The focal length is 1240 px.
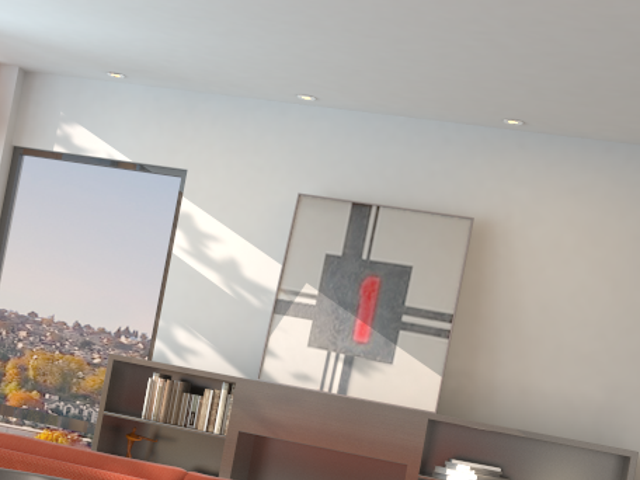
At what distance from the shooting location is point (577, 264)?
27.8 feet

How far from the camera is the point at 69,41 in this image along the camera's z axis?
822 cm

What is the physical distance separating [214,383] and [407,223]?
1724 mm

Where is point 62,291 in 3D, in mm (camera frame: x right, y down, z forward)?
(-1916, 378, 9138)

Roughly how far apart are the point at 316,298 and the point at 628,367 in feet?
6.78

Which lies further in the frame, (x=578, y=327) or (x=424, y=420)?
(x=578, y=327)

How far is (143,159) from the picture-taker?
9101mm

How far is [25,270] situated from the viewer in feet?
30.2

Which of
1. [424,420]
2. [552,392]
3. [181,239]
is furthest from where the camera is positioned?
[181,239]

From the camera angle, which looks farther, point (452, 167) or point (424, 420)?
point (452, 167)

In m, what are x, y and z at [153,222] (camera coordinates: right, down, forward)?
(-1.22, -0.13, 9.10)

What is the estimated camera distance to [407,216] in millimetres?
8573

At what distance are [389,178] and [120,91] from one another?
211cm

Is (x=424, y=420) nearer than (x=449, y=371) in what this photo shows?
Yes

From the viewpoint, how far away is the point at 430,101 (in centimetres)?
827

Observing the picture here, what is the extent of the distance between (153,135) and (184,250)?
0.89m

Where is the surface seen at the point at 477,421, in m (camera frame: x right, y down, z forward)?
(1.03, 1.19, 8.26)

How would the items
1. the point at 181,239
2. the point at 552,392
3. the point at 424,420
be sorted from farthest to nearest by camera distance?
the point at 181,239
the point at 552,392
the point at 424,420

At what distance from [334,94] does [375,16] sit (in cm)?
188

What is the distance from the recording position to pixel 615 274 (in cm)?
844

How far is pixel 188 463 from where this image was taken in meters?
8.55

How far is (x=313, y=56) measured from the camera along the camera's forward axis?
764 centimetres

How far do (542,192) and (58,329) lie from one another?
3587mm
